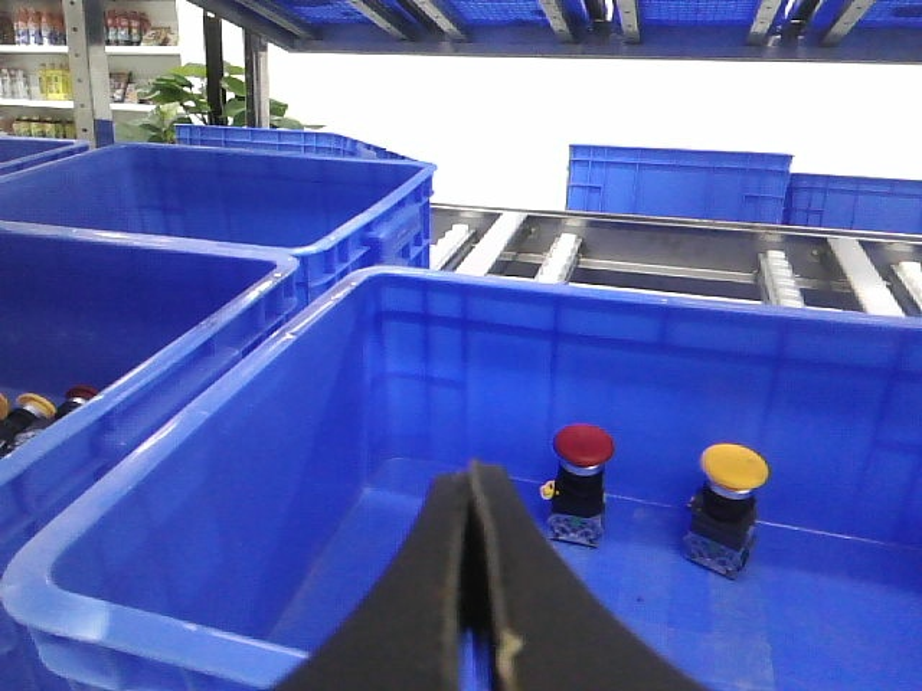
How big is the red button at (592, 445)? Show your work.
Physical size ≈ 3.7 cm
Endpoints: (553, 445), (614, 445)
Size in the image = 614 - 553 = 61 px
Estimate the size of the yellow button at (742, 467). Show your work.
Physical size ≈ 3.7 cm
Endpoints: (702, 467), (768, 467)
Size in the image = 768 - 702 = 66 px
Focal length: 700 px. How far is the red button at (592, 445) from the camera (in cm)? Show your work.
Depth = focal length · physical size / size in the image = 700 · 3.7 / 61 = 42.5 cm
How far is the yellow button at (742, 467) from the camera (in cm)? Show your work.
Depth = focal length · physical size / size in the image = 700 · 3.7 / 66 = 39.2 cm
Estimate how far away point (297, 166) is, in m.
0.800
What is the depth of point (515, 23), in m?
1.571
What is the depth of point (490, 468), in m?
0.115
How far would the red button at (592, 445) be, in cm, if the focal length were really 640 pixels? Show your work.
Depth = focal length · physical size / size in the image = 640 · 3.7 / 61 = 38.8 cm
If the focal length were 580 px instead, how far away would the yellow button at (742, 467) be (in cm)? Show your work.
Depth = focal length · physical size / size in the image = 580 · 3.7 / 66 = 32.5 cm
